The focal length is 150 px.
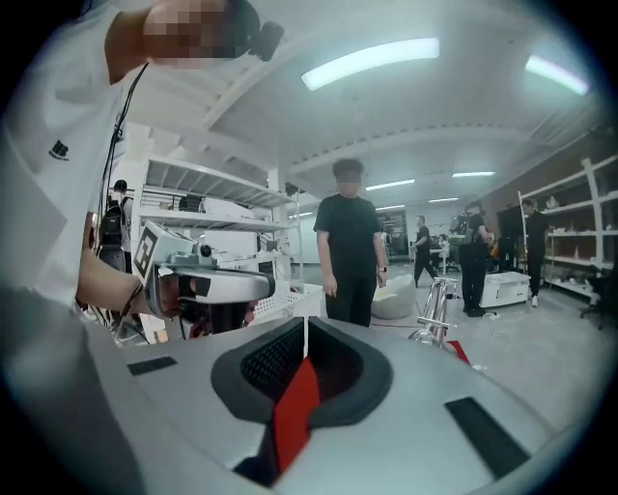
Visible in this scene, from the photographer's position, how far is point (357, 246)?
1058 mm

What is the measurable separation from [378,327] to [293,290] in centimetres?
183.6

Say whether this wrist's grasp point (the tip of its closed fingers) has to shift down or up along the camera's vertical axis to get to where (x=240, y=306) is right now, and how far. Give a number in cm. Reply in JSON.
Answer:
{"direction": "down", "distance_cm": 2.3}

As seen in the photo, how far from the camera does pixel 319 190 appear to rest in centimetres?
432.7

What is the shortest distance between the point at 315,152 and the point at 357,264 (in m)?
2.574

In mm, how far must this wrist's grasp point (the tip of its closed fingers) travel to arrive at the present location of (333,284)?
900

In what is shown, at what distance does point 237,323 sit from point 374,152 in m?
3.106

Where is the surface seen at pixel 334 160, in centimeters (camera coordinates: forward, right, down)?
(256.7, 53.4, -167.9)

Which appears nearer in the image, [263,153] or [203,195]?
[203,195]

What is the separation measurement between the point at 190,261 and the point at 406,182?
13.650ft

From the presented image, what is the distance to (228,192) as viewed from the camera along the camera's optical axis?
167.8 cm

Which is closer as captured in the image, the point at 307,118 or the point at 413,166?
the point at 307,118

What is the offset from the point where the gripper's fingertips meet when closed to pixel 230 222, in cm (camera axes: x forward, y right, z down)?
(134.0, -81.8, -30.4)

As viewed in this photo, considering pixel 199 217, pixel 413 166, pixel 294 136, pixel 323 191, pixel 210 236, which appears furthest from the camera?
pixel 210 236

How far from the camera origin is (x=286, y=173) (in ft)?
10.008

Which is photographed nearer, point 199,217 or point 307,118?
point 199,217

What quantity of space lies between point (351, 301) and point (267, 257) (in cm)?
112.8

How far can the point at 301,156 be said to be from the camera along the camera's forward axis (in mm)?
2732

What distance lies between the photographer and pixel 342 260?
3.499 feet

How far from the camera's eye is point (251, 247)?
15.346 ft

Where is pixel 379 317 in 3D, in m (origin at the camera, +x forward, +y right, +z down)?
(1.978, 1.123, 1.101)

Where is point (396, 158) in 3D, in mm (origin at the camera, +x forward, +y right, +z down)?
(2671, 2002, -1978)

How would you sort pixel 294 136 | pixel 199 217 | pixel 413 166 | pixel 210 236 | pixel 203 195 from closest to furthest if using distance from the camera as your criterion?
pixel 199 217
pixel 203 195
pixel 294 136
pixel 413 166
pixel 210 236

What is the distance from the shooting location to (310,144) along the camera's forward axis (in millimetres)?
2368

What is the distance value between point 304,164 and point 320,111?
132.0cm

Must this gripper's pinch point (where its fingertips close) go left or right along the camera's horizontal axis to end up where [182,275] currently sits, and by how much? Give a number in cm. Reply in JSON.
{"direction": "left", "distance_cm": 14.5}

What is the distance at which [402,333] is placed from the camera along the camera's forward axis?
150.2 cm
